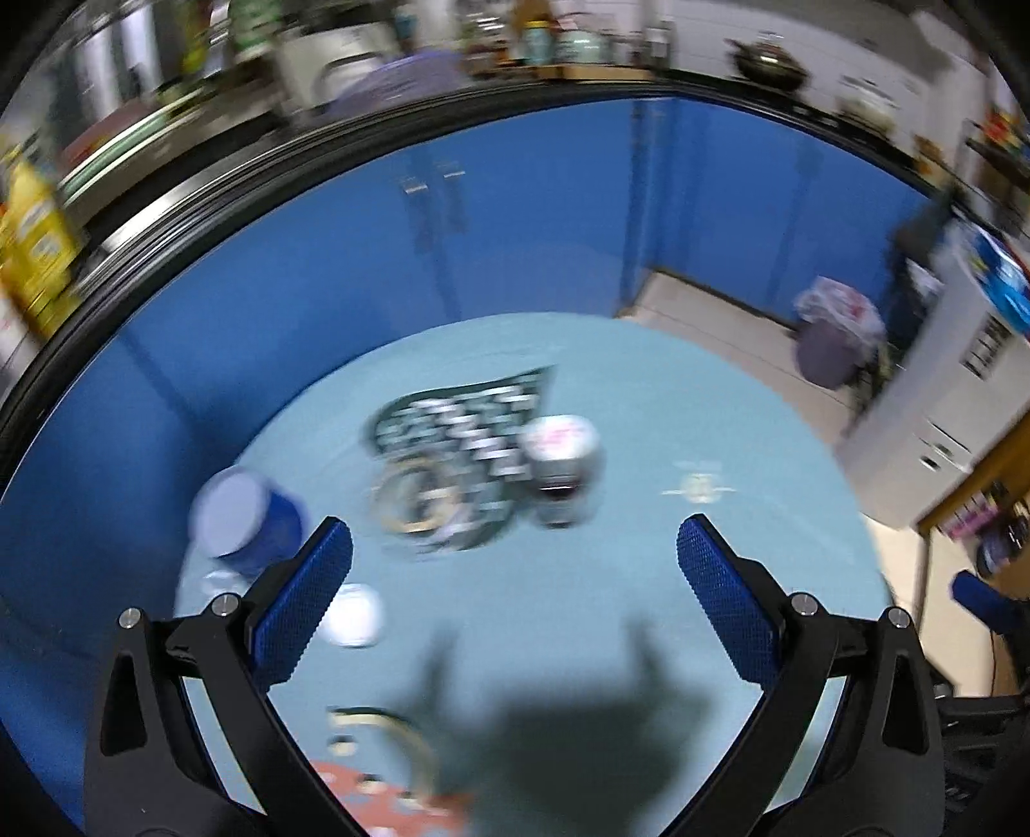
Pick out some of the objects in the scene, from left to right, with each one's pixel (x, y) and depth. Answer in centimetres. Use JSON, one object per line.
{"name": "white round lid", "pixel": [215, 583], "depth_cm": 22.3}
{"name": "white round lid", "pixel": [228, 512], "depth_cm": 21.0}
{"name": "blue cabinet", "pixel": [347, 268], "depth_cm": 38.9}
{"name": "white round lid", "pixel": [354, 617], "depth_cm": 20.9}
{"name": "blue cabinet", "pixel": [532, 210], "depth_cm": 62.0}
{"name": "white round lid", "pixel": [563, 437], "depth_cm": 20.6}
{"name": "silver metal can", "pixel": [563, 454], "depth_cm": 20.0}
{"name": "blue cabinet", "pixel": [736, 178], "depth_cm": 99.4}
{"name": "gray trash bin", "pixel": [828, 356], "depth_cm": 97.8}

